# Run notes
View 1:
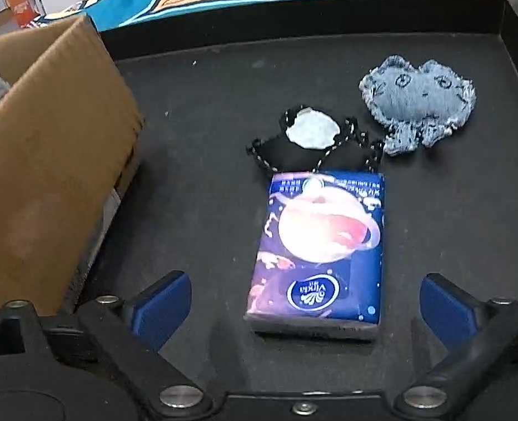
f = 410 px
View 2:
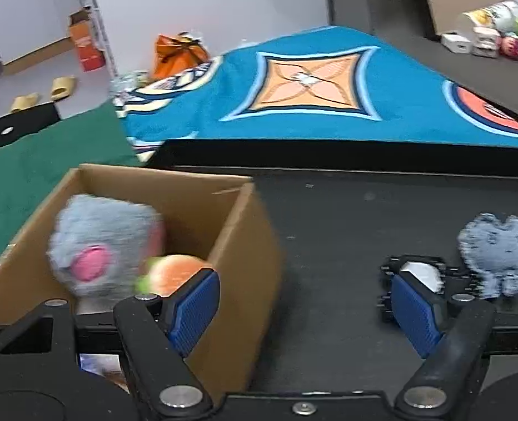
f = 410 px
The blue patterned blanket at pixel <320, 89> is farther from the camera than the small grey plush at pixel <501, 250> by 0.248 meters.
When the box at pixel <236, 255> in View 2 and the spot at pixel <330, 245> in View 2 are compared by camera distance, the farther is the spot at pixel <330, 245> in View 2.
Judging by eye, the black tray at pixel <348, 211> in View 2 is 0.342 meters from the camera.
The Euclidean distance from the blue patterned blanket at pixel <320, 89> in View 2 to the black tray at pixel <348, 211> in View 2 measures 0.222 meters.
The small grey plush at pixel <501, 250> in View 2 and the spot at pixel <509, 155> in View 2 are 0.102 meters apart.
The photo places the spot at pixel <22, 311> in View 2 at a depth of 0.248 meters.
